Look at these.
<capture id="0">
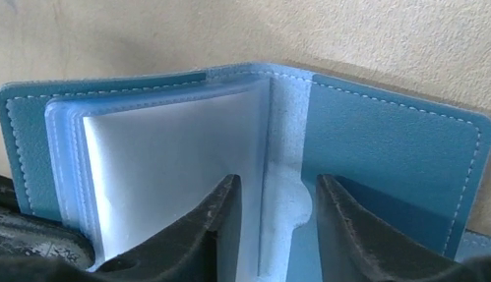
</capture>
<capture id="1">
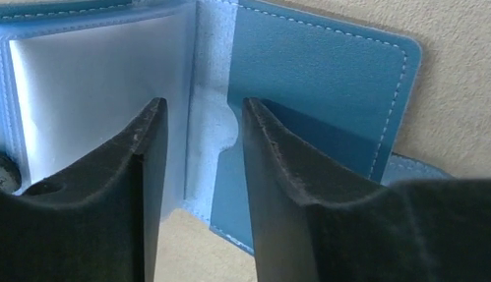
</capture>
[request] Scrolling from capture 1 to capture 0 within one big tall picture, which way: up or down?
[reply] Up
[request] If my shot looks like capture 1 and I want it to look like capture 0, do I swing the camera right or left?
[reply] Left
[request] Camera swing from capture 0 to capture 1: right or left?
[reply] Right
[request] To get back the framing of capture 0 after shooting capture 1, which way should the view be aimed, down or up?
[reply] Up
